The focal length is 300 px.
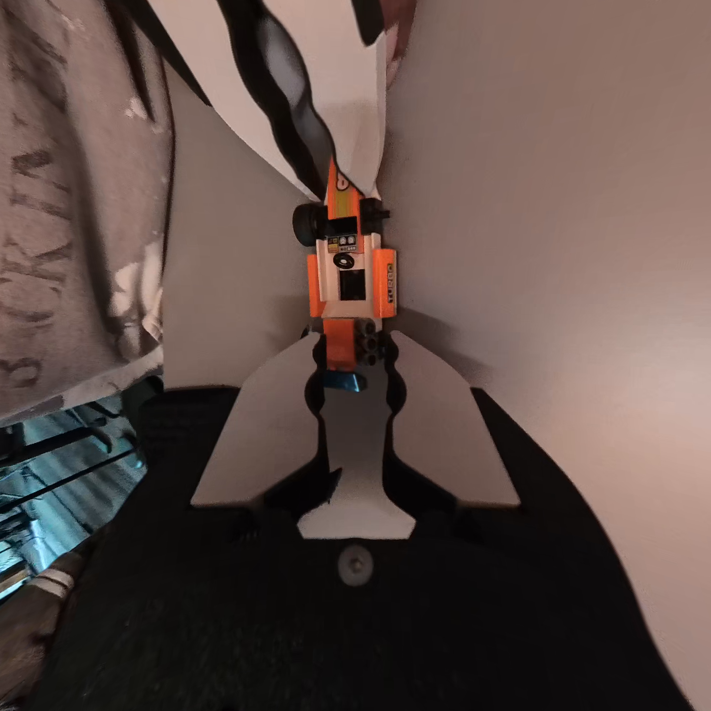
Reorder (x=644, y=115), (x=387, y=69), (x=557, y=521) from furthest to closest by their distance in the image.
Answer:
(x=387, y=69) → (x=644, y=115) → (x=557, y=521)

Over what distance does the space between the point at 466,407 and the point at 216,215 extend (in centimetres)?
20.4

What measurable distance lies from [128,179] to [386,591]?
261 millimetres

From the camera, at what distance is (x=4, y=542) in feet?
11.11

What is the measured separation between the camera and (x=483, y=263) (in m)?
0.14

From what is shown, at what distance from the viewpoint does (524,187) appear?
0.405ft

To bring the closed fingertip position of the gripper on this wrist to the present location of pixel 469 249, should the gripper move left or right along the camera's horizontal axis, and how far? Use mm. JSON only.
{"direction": "right", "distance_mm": 52}

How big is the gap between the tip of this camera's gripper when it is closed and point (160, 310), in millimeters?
203

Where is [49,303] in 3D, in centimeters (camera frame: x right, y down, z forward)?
(-19.6, -3.3, 19.1)

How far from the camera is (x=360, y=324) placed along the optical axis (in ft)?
0.47

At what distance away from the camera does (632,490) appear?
130 mm

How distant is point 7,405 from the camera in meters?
0.20

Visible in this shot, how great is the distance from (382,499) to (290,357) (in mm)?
132

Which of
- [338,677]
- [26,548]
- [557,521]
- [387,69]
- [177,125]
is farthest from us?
[26,548]

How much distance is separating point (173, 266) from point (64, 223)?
0.214 ft

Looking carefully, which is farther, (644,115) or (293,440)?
(644,115)

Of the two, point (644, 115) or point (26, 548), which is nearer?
point (644, 115)

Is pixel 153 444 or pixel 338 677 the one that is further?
pixel 153 444

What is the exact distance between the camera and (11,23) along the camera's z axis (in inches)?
5.68

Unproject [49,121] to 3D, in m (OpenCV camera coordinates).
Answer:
(-0.166, -0.127, 0.162)

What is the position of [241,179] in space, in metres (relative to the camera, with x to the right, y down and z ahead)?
(-0.071, -0.110, 0.187)

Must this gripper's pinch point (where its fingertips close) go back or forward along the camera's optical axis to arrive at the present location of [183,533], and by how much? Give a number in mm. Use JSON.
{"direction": "back", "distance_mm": 87}

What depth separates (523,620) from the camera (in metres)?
0.04

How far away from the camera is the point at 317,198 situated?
6.04 inches

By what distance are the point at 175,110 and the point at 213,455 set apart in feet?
0.79

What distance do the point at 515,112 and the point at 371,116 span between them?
0.06m

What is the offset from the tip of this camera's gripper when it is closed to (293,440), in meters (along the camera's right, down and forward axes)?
(-0.016, 0.030, -0.068)
